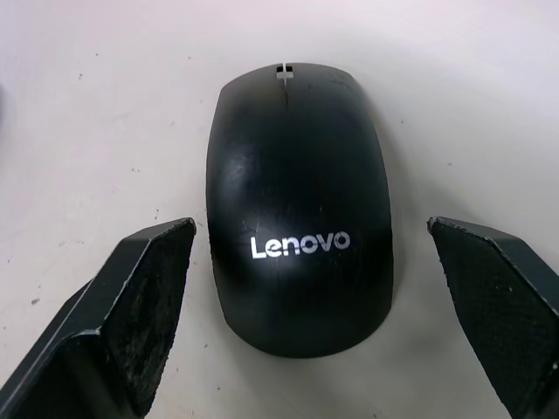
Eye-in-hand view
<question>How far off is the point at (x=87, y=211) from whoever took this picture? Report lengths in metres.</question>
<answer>0.122 m</answer>
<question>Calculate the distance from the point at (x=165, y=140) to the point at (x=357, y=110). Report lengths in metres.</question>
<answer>0.074 m</answer>
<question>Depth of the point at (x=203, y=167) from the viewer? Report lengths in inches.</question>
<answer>5.0 in</answer>
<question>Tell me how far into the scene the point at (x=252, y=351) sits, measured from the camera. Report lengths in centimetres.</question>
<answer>9.5 cm</answer>
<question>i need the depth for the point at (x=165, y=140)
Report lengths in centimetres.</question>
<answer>13.4 cm</answer>
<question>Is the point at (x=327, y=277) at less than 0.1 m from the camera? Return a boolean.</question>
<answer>true</answer>
